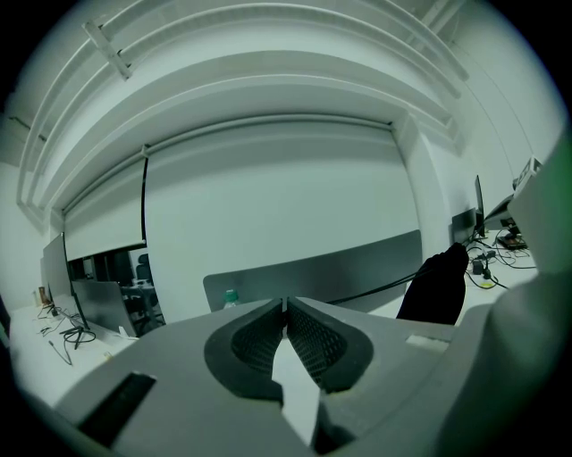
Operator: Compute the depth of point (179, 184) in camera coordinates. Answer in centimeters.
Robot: 59.6
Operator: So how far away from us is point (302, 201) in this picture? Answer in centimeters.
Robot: 64.7
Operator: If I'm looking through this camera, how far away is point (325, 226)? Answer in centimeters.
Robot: 65.0
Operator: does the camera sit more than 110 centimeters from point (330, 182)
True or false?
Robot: False.
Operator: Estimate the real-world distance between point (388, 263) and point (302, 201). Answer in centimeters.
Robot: 45.2
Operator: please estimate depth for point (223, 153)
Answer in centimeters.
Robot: 62.7
